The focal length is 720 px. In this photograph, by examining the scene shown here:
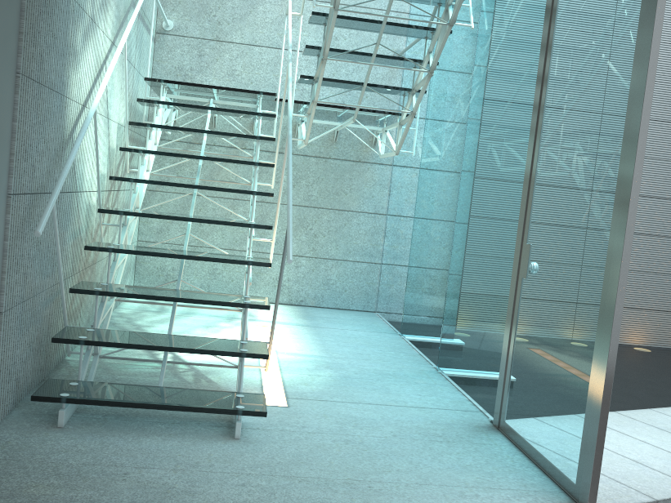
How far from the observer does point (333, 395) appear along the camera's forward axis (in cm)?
335

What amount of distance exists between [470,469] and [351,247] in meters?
3.42

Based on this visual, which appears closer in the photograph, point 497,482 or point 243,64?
point 497,482

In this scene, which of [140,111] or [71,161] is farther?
[140,111]

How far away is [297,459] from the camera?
2.50m

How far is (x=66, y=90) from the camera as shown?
119 inches

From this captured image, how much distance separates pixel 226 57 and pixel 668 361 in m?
4.10

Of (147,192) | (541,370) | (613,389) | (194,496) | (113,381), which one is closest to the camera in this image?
(194,496)

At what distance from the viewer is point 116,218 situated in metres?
4.58

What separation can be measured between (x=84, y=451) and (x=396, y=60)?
304cm

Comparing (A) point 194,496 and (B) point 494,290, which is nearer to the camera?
(A) point 194,496

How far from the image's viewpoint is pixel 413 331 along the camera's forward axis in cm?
471

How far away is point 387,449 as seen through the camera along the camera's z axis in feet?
8.89

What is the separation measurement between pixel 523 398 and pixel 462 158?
1.57 metres

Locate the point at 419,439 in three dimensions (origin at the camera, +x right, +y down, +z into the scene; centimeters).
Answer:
(33, 74, 286)

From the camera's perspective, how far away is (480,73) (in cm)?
384

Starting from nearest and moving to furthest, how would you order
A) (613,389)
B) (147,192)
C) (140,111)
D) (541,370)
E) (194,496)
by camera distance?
1. (194,496)
2. (541,370)
3. (613,389)
4. (140,111)
5. (147,192)

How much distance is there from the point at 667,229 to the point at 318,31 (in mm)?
3294

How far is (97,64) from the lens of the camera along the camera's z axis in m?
3.58

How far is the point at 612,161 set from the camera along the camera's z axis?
2393 mm

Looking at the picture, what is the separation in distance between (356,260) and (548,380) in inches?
130

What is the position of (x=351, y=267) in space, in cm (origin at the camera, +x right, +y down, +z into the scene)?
(13, 13, 591)

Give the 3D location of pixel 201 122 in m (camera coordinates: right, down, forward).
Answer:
(-1.05, -1.01, 5.65)
